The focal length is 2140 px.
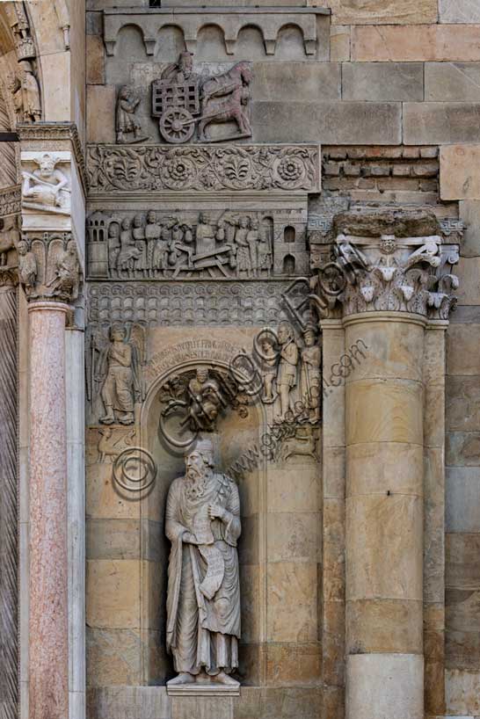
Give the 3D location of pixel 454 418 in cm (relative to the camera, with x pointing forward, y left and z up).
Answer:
(1745, -175, -48)

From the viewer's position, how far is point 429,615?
55.8 feet

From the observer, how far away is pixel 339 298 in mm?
17234

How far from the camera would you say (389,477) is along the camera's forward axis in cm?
1677

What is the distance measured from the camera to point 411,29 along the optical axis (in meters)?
17.8

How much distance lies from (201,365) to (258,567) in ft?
5.63

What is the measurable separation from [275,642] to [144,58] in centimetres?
497

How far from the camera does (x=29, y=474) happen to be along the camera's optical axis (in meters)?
16.8

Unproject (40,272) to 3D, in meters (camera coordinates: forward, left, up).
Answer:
(16.53, 1.54, 0.68)

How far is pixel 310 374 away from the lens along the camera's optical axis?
17.4 m

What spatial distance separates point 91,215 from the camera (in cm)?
1764

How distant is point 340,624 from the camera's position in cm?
1705

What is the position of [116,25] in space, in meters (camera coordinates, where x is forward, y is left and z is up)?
(17.81, 1.03, 2.79)

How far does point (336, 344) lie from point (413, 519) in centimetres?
161

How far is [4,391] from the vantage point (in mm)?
17359

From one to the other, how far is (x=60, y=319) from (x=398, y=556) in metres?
3.22

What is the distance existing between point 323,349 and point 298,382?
0.35m

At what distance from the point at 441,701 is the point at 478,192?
418cm
